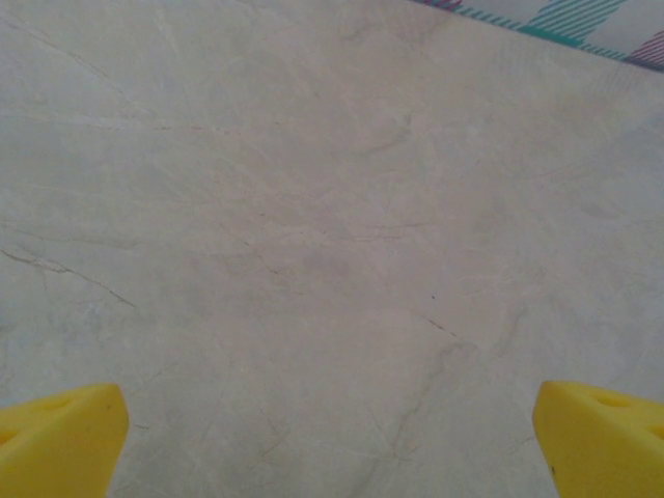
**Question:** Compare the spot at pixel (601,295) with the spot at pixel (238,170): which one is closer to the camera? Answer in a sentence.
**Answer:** That's the spot at pixel (238,170).

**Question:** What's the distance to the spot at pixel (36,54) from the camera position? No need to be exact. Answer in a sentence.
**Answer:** It's about 19 centimeters away.

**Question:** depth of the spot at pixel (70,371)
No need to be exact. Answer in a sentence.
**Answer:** It's 15 centimeters away.

